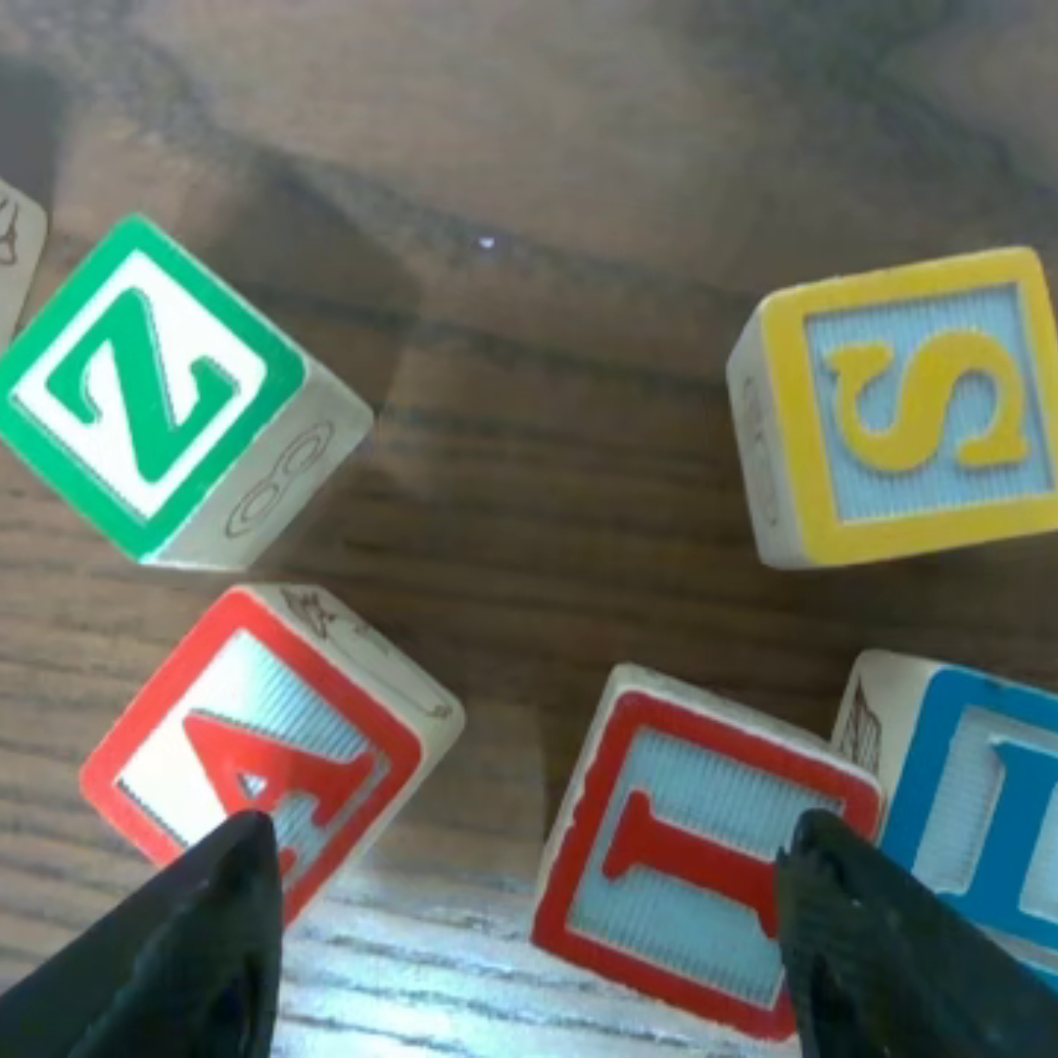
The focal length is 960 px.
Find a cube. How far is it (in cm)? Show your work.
Position in the image: (903, 412)
Opposite edges: (878, 274), (928, 551)
Size in the image = sqrt((928 - 878)^2 + (551 - 274)^2) = 281 px
Real size ≈ 3.0 cm
Depth = focal length * real size / size in the image = 960 * 3.0 / 281 = 10.2 cm
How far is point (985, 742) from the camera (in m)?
0.096
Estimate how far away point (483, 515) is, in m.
0.132
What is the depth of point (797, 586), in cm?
12.8
